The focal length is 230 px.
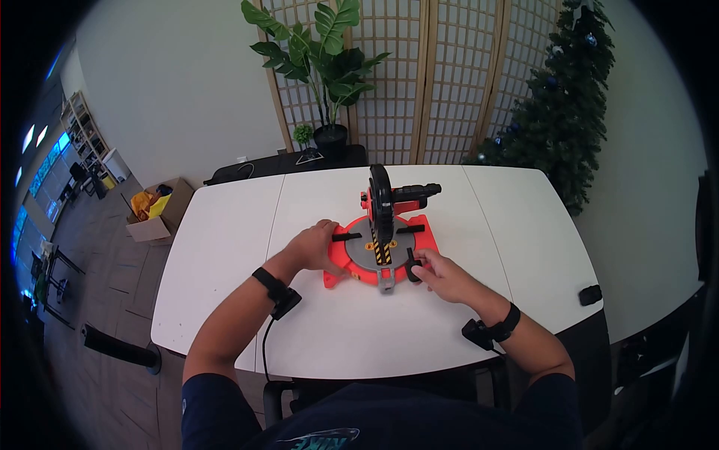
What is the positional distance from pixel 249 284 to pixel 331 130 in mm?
972

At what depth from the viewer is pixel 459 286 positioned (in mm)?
331

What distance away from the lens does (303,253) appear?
0.41m

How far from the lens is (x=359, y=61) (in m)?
0.93

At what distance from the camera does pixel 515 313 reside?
0.30 m

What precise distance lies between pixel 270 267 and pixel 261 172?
1029 mm

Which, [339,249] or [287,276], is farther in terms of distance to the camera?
[339,249]

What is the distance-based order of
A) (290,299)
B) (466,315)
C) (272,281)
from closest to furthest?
(272,281), (290,299), (466,315)

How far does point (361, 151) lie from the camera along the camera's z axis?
51.29 inches

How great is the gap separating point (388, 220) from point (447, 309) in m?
0.25

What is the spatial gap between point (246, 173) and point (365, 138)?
2.421 feet

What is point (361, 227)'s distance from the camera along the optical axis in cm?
52.7

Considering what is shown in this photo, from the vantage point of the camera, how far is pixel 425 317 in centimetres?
44.7

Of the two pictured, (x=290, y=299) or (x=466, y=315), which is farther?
(x=466, y=315)

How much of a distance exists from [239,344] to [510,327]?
0.44 metres

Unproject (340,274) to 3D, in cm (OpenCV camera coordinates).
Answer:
(-4.8, 9.1, 45.3)

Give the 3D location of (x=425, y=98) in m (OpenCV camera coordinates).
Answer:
(0.331, -0.701, 1.069)

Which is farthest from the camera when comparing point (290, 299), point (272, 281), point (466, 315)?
point (466, 315)

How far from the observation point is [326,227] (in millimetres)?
472

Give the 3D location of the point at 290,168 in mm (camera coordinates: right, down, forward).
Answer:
(-413, -337, 1203)

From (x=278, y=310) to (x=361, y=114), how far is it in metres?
1.12

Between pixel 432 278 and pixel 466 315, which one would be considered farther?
pixel 466 315

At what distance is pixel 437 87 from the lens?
102.0cm
